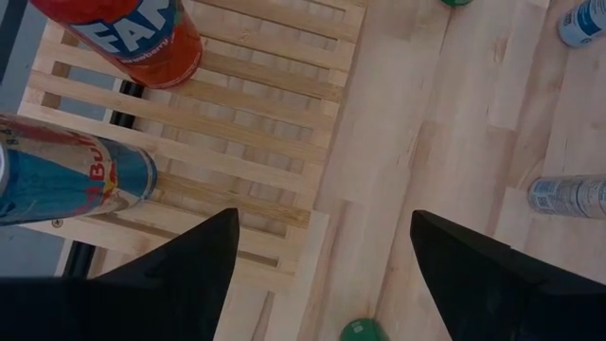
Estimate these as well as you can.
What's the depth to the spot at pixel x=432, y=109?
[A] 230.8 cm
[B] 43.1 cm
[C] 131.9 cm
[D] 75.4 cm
[B] 43.1 cm
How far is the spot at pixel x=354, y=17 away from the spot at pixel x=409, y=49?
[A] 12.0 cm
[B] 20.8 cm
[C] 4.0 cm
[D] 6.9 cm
[B] 20.8 cm
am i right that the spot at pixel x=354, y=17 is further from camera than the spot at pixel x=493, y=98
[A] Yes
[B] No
[B] No
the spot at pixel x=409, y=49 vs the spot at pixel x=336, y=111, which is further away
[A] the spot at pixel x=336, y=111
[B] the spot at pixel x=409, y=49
[B] the spot at pixel x=409, y=49
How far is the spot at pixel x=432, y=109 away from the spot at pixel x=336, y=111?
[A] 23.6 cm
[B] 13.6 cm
[A] 23.6 cm
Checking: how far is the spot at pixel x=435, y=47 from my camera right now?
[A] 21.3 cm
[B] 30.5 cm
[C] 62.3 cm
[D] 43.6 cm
[D] 43.6 cm
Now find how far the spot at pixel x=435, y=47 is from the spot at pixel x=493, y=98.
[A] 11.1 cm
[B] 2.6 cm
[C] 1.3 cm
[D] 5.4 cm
[A] 11.1 cm
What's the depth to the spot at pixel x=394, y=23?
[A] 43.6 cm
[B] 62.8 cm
[A] 43.6 cm
